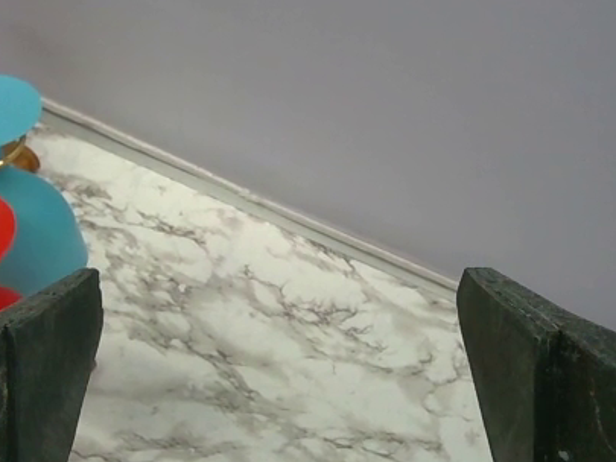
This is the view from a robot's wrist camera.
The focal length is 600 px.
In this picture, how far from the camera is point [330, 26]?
61.3 cm

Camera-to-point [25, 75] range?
88.1 cm

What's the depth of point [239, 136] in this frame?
78.1 cm

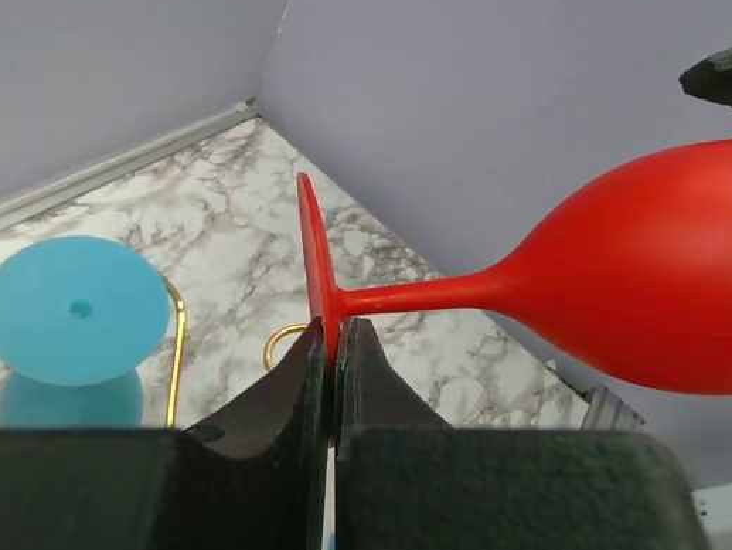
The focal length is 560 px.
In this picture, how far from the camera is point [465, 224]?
86.3 cm

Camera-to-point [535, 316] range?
15.8 cm

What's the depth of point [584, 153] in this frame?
71.3 cm

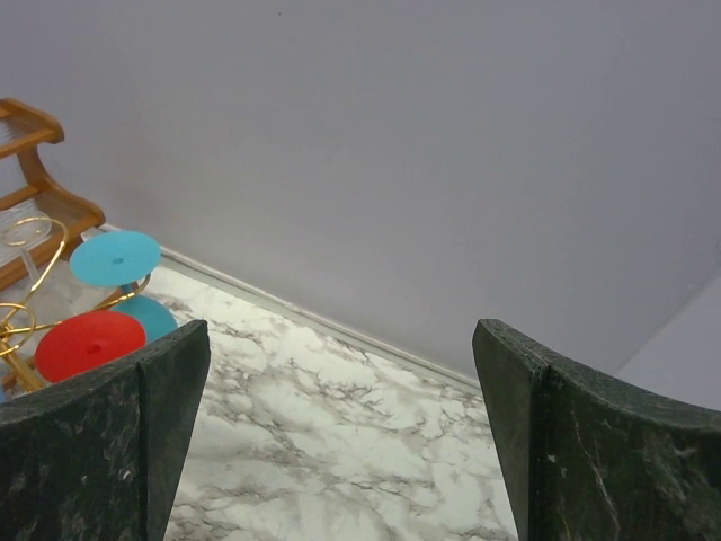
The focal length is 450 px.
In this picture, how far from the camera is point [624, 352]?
68.2 cm

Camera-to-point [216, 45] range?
60.3 cm

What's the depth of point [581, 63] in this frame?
46.9 cm

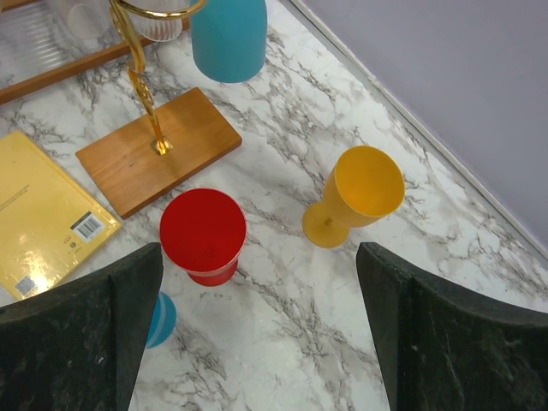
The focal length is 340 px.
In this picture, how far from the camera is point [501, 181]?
57.5 cm

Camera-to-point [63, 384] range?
7.7 cm

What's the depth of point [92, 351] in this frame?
8.9 cm

